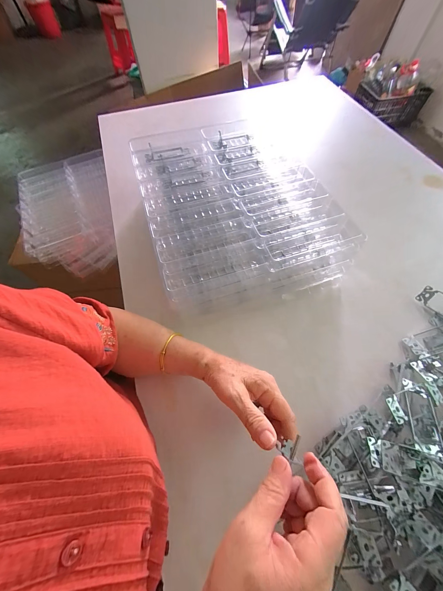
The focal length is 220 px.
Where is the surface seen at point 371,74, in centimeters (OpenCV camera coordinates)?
(105.5, -156.0, 155.8)

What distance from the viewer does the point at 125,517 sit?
17.9 centimetres

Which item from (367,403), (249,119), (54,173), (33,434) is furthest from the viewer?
(249,119)

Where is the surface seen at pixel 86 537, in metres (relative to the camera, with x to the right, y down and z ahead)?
(-0.098, 0.176, 0.161)

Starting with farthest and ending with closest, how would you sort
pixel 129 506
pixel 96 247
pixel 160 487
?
pixel 96 247 → pixel 160 487 → pixel 129 506

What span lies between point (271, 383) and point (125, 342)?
0.23 meters

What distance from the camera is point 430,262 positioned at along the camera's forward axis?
46.5 cm

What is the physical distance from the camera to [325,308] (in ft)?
1.43

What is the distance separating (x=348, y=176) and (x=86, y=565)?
2.594 feet

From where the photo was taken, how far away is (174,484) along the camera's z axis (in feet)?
1.01

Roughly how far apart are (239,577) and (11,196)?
2244mm

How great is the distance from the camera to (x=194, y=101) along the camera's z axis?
848mm

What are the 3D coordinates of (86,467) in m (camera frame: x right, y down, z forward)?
(-0.104, 0.133, 0.171)

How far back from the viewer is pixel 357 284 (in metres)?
0.45

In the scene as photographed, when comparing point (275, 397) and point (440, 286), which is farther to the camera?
point (440, 286)

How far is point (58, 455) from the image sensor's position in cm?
16.1

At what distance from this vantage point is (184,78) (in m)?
1.41

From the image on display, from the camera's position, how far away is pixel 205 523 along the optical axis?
0.960ft

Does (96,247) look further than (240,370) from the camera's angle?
Yes

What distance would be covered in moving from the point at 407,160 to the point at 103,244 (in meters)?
0.94

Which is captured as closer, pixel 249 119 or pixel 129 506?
pixel 129 506

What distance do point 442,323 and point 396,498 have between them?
0.30 meters

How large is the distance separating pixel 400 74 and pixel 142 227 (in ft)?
7.11
